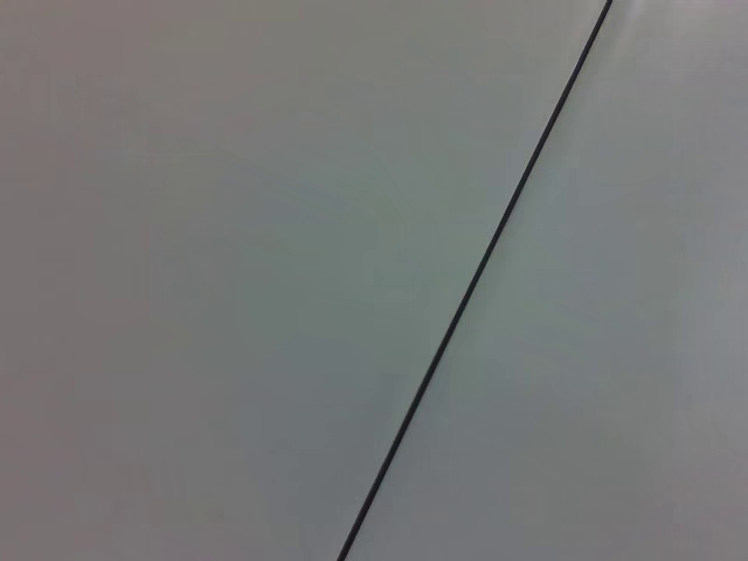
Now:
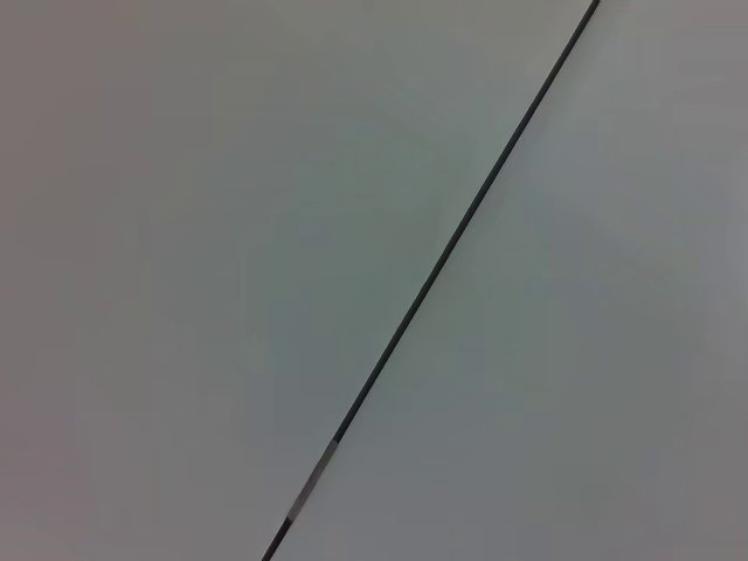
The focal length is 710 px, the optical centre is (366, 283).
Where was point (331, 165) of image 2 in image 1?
[288, 355]
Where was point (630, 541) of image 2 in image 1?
out of view
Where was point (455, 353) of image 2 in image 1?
[418, 533]
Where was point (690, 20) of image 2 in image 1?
[605, 199]
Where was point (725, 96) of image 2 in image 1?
[644, 265]
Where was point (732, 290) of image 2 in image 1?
[674, 449]
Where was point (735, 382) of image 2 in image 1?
[689, 541]
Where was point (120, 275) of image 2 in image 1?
[84, 483]
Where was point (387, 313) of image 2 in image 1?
[349, 498]
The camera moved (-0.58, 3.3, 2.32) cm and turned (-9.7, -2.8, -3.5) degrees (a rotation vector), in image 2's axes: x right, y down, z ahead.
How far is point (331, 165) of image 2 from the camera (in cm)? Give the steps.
Same point in image 1: (288, 355)
Lens distortion: small
Corrected for the turn = (288, 355) rotated by (9.7, 2.8, 3.5) degrees = (323, 231)
Disparity in y = 231 − 165 = 66 px
Pixels from centre = 231 − 283 = -52 px
Depth = (focal length × move down − pixels from centre × move ahead) / disparity = (710 × 3.3 − (-52) × 2.32) / 66 = (2343 − (-120.64)) / 66 = 2463.64 / 66 = 37.3 cm
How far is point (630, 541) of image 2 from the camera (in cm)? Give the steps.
Same point in image 1: out of view, so can't triangulate
Estimated depth ≈ 36.3 cm
